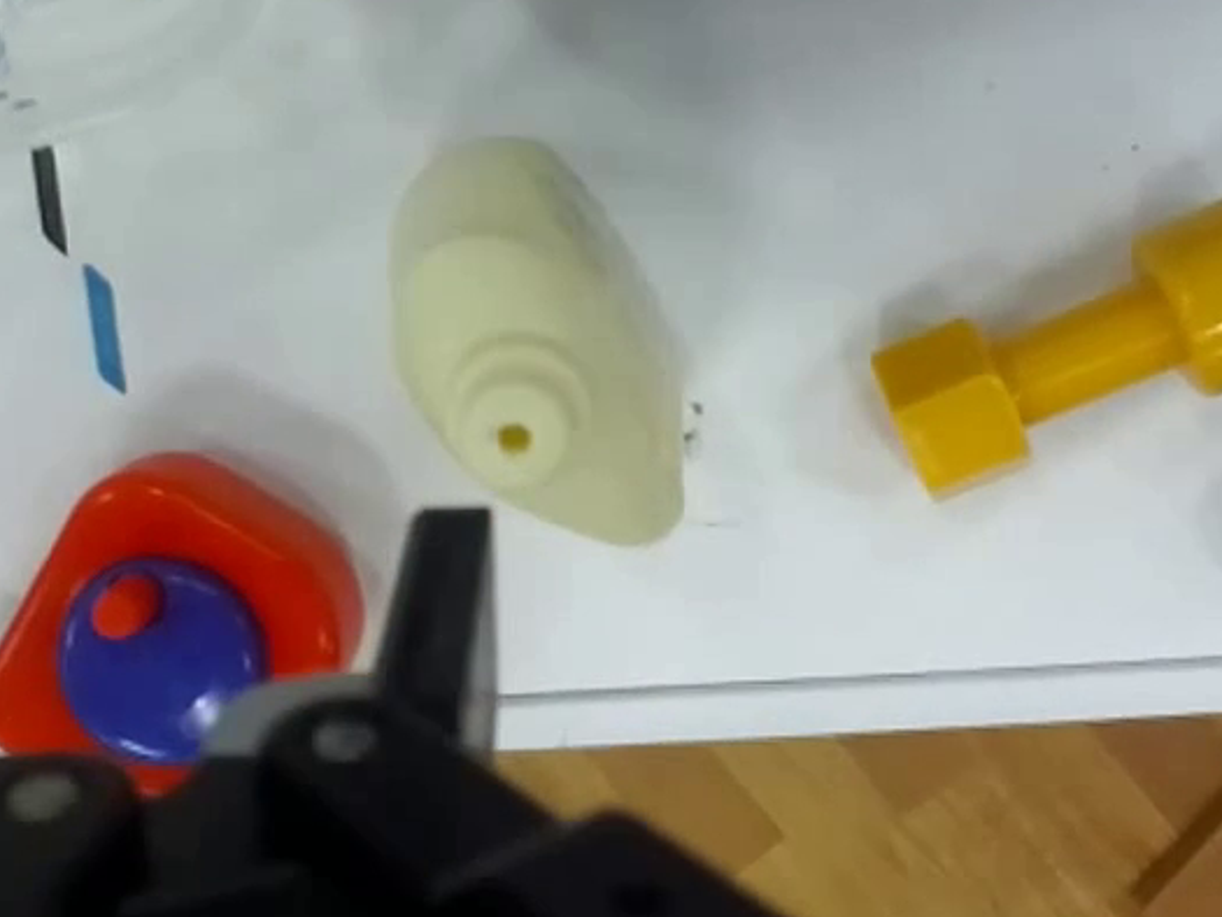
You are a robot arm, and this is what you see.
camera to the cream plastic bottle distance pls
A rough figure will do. 208 mm
